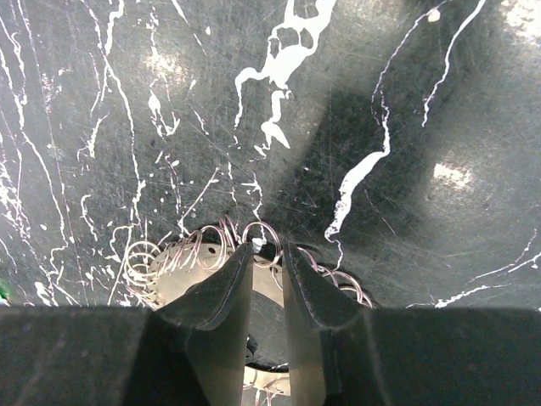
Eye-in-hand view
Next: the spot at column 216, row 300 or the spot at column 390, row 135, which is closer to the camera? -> The spot at column 216, row 300.
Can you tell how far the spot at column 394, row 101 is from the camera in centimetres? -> 11.0cm.
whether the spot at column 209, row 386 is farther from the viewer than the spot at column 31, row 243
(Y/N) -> N.
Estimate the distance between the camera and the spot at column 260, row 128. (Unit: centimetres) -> 13.4cm.
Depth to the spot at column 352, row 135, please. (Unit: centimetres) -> 12.2cm.
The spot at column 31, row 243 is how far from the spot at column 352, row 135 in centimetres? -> 27.2cm.
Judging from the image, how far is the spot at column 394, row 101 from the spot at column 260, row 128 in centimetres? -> 5.1cm.
